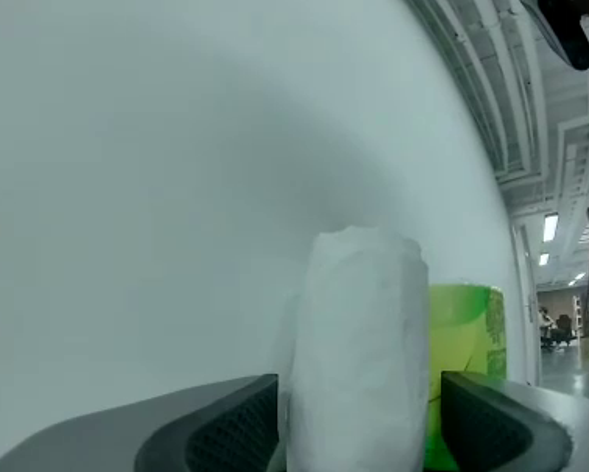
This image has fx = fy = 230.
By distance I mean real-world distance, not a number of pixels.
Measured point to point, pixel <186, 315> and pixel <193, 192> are 5.3 centimeters apart.
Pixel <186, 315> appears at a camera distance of 9.5 centimeters.
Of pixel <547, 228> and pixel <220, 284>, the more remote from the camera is pixel <547, 228>.
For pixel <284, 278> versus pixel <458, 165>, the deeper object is pixel <458, 165>.
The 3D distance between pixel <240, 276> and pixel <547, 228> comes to 412.5 centimeters.
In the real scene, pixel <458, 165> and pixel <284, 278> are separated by 57.8 centimeters, point to point.
